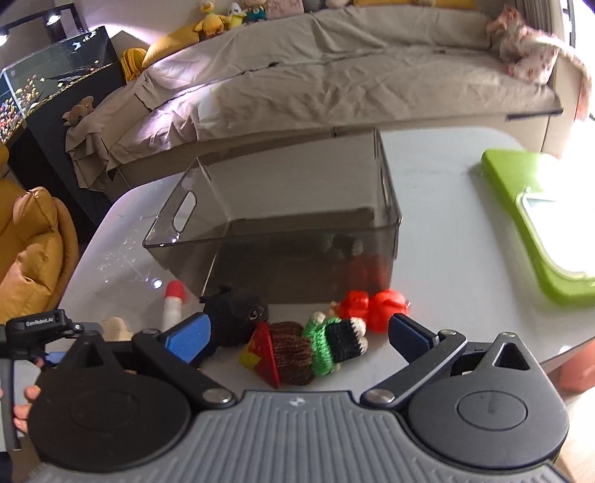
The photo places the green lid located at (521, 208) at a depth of 337 mm.
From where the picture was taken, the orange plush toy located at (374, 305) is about 296 mm away.
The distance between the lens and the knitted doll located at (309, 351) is 264 mm.
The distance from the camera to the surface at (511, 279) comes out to 308 mm.
